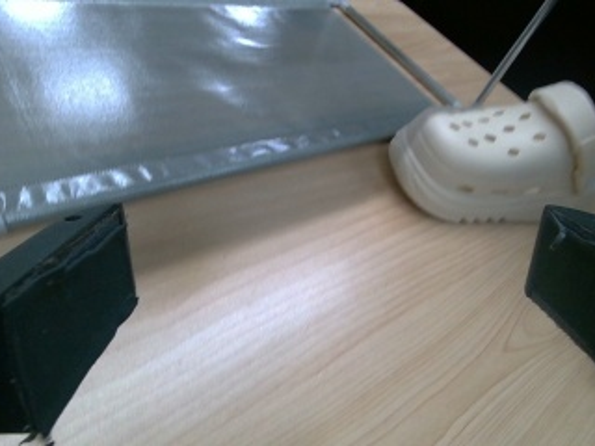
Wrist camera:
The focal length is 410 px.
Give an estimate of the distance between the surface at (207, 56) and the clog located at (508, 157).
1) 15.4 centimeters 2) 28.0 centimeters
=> 2)
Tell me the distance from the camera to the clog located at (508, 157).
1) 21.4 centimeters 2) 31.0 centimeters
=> 2)
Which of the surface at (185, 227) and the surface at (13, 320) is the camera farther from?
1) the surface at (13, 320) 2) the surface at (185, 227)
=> 2)
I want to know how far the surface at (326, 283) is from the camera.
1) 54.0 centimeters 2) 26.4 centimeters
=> 2)
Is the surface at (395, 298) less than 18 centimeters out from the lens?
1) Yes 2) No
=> 2)
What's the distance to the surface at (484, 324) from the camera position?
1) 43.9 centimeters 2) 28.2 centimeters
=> 2)
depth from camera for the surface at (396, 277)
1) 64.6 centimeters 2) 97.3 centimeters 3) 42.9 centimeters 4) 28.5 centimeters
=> 4)
